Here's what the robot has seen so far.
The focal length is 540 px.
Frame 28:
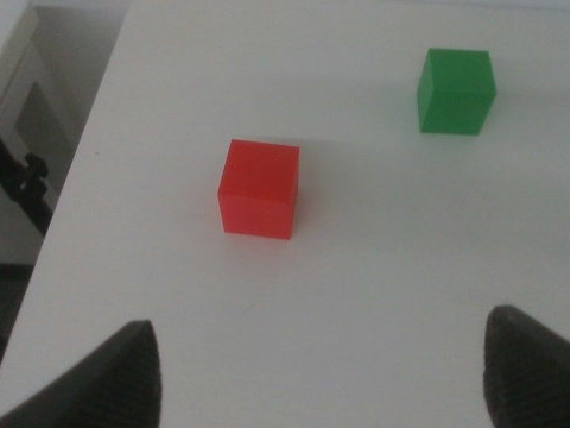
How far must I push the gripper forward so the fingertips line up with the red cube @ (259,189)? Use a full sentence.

The approach-axis offset between the TCP and the red cube @ (259,189) is 0.250 m.

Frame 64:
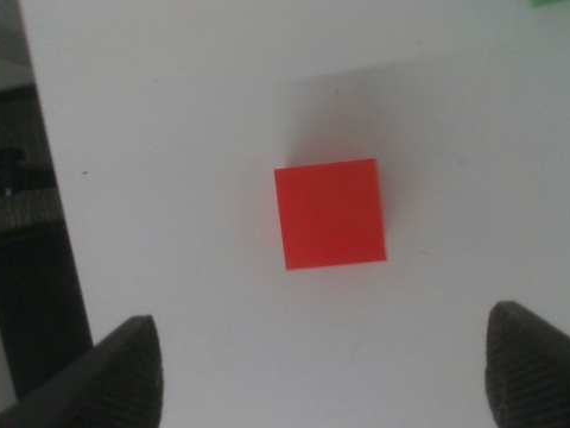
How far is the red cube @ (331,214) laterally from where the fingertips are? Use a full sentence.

The left-right offset of the red cube @ (331,214) with respect to the end effector is 0.007 m to the right.

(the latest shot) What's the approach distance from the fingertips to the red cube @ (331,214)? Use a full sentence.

For the fingertips to be even with the red cube @ (331,214), the arm must advance 0.136 m.

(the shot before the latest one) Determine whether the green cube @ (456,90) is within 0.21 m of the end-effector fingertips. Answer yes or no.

No.

